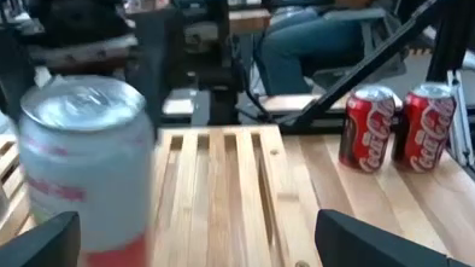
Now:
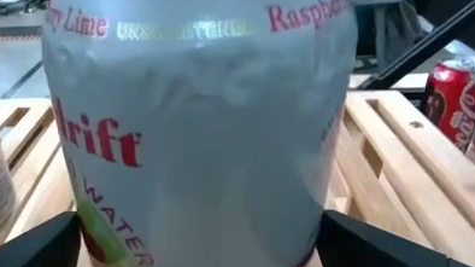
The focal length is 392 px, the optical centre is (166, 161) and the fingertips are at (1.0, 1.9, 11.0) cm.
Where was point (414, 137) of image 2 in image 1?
[267, 161]
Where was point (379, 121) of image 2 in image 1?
[250, 150]
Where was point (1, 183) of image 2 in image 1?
out of view
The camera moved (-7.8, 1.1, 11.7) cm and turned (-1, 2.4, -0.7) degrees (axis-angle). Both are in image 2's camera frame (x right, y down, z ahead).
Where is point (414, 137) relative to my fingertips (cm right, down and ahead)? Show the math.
In image 1: (267, 161)
Lens distortion: small
Without the rotation = (267, 161) rotated by (1, -2.4, 0.7) degrees = (250, 155)
Disparity in x = 250 - 414 = -164 px
Pixels from centre = 250 - 166 = 84 px
Depth = (focal length × move right - pixels from centre × move ahead) / disparity = (392 × (-7.8) - 84 × 11.7) / (-164) = (-3057.6 - 982.8) / (-164) = -4040.4 / (-164) = 24.6 cm
Right of the camera ≈ 15.7 cm
Down from the camera ≈ -1.6 cm
Offset = (right, down, depth) - fingertips = (15.7, -1.6, 24.6) - (1.0, 1.9, 11.0) = (14.7, -3.5, 13.6) cm
Is that point where the fingertips would close? no
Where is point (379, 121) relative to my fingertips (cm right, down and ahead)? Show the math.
In image 1: (250, 150)
Lens distortion: small
Without the rotation = (250, 150) rotated by (1, -2.4, 0.7) degrees = (233, 144)
Disparity in x = 233 - 379 = -146 px
Pixels from centre = 233 - 166 = 67 px
Depth = (focal length × move right - pixels from centre × move ahead) / disparity = (392 × (-7.8) - 67 × 11.7) / (-146) = (-3057.6 - 783.9) / (-146) = -3841.5 / (-146) = 26.3 cm
Right of the camera = (x - centre x) × depth / focal length = (379 - 166) × 26.3 / 392 = 14.3 cm
Down from the camera = (y - centre y) × depth / focal length = (121 - 161) × 26.3 / 392 = -2.7 cm
Offset = (right, down, depth) - fingertips = (14.3, -2.7, 26.3) - (1.0, 1.9, 11.0) = (13.3, -4.6, 15.3) cm
Is that point where the fingertips would close? no
